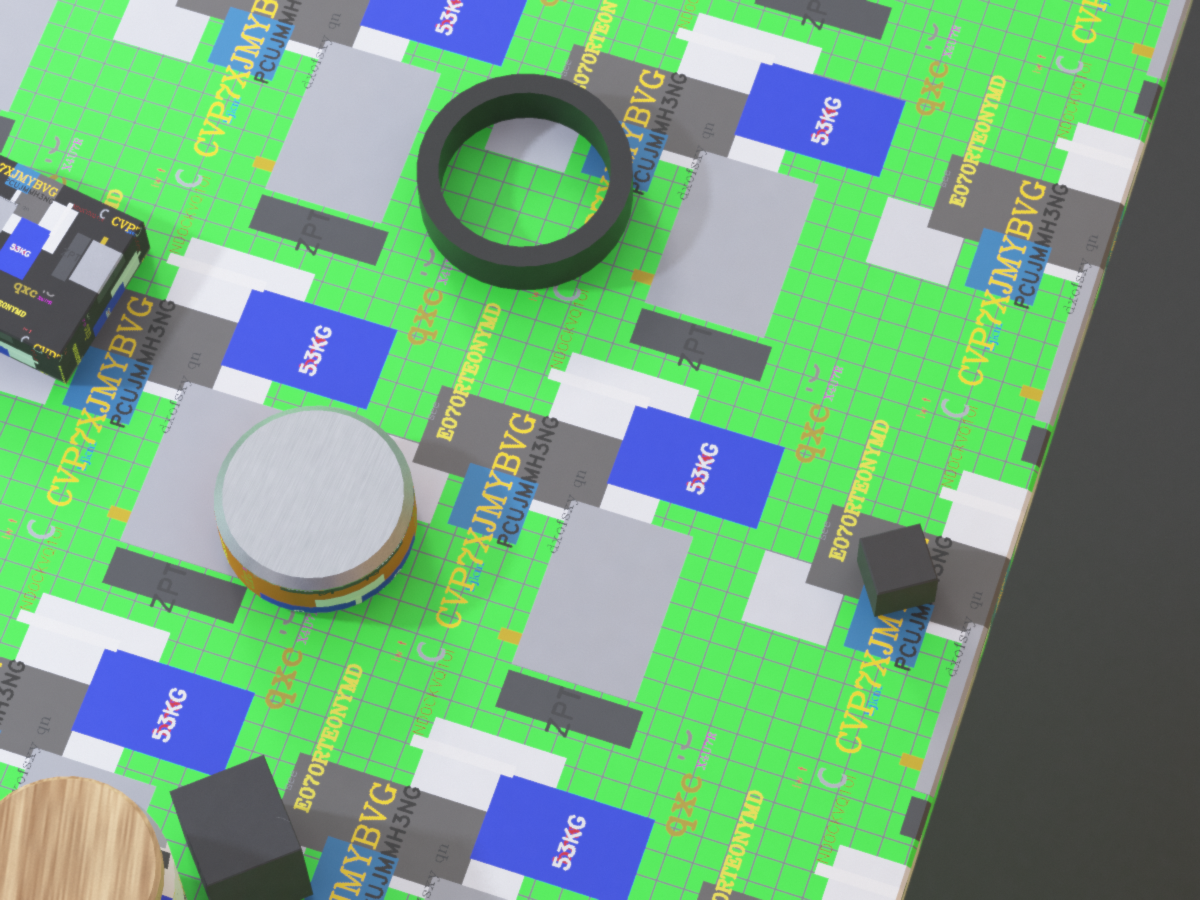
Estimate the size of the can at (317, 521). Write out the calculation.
Physical span ≈ 8.8 cm
Endpoints: (295, 408), (336, 610)
Span in pixels = √((336 − 295)² + (610 − 408)²) = 206 px
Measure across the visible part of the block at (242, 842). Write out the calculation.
Physical span ≈ 4.2 cm
Endpoints: (194, 861), (291, 823)
Span in pixels = √((291 − 194)² + (861 − 823)²) = 104 px
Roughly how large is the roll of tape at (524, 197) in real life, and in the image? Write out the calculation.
Physical span ≈ 9.9 cm
Endpoints: (524, 74), (524, 289)
Span in pixels = 289 − 74 = 215 px
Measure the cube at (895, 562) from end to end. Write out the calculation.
Physical span ≈ 3.5 cm
Endpoints: (887, 531), (907, 608)
Span in pixels = √((907 − 887)² + (608 − 531)²) = 80 px
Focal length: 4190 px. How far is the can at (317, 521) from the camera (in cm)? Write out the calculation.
Distance = focal length × physical span ÷ span in pixels = 4190 × 8.8 ÷ 206 = 179.0 cm
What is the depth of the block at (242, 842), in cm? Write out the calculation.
Distance = focal length × physical span ÷ span in pixels = 4190 × 4.2 ÷ 104 = 169.2 cm
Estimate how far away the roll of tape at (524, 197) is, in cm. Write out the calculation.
Distance = focal length × physical span ÷ span in pixels = 4190 × 9.9 ÷ 215 = 192.9 cm
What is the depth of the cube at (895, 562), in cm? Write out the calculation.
Distance = focal length × physical span ÷ span in pixels = 4190 × 3.5 ÷ 80 = 183.3 cm
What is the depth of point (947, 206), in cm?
186.1
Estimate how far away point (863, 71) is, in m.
1.889
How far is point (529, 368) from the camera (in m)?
1.833
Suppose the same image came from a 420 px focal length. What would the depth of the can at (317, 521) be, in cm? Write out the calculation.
Distance = focal length × physical span ÷ span in pixels = 420 × 8.8 ÷ 206 = 17.9 cm
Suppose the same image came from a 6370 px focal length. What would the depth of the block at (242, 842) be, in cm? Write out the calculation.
Distance = focal length × physical span ÷ span in pixels = 6370 × 4.2 ÷ 104 = 257.2 cm
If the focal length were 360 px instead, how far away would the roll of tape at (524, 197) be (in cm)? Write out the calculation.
Distance = focal length × physical span ÷ span in pixels = 360 × 9.9 ÷ 215 = 16.6 cm
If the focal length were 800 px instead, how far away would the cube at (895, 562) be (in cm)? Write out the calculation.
Distance = focal length × physical span ÷ span in pixels = 800 × 3.5 ÷ 80 = 35.0 cm
